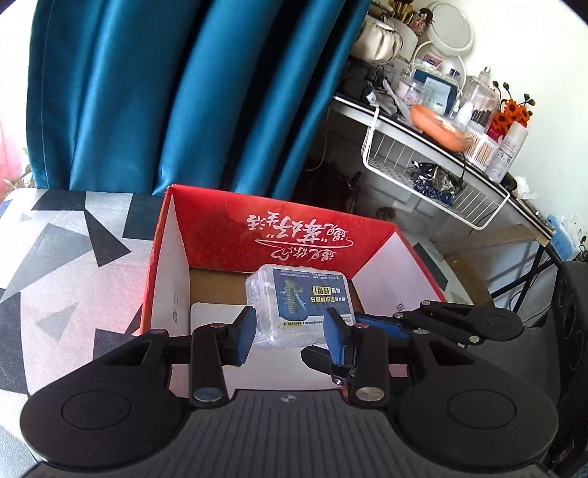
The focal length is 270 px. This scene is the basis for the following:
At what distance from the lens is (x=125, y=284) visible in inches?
11.56

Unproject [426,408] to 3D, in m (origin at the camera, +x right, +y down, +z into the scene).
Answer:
(0.032, 0.037, 0.050)

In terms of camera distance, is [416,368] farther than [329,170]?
No

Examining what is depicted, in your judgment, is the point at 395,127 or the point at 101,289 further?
the point at 395,127

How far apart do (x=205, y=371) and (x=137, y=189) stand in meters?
0.443

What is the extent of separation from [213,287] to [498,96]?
1.042 metres

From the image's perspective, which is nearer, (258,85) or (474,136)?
(258,85)

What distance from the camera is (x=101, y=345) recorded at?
227mm

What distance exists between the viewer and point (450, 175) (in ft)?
1.840

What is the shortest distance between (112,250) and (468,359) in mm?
393

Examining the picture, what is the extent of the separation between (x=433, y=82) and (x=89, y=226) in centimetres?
83.8

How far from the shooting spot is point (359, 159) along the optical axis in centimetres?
99.5

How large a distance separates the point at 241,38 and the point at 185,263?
292mm

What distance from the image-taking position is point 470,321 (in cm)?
15.4

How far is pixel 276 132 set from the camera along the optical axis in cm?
41.6

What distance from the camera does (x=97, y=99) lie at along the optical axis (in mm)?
250

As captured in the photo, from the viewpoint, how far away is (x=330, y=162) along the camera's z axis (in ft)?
3.172

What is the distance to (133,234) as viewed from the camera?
35.6 centimetres

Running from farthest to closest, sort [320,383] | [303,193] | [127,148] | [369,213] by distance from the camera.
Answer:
[369,213] → [303,193] → [127,148] → [320,383]

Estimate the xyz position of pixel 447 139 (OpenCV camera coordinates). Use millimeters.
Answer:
(303, -207, 432)

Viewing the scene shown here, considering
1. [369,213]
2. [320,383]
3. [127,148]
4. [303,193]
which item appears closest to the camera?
[320,383]

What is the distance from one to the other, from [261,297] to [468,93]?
37.58 inches

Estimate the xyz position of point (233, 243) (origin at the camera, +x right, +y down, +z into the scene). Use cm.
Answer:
(-6.6, -0.6, 32.2)
